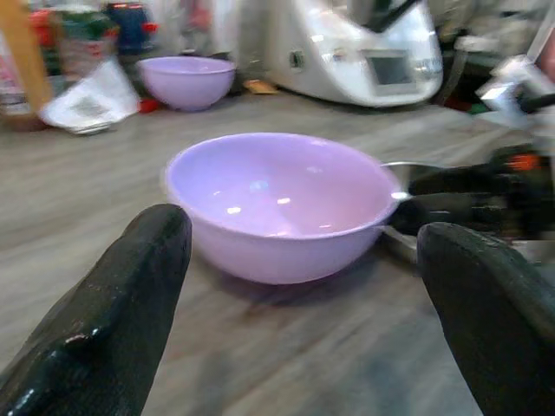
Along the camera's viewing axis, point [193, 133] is 45 cm out.
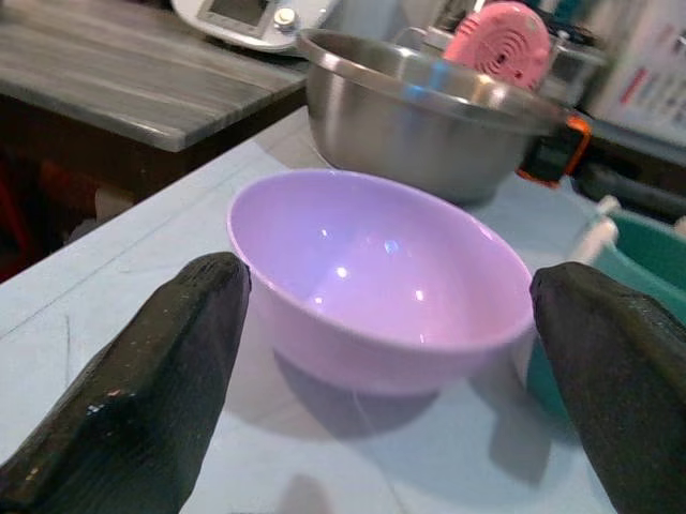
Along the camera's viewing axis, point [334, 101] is 37 cm out.
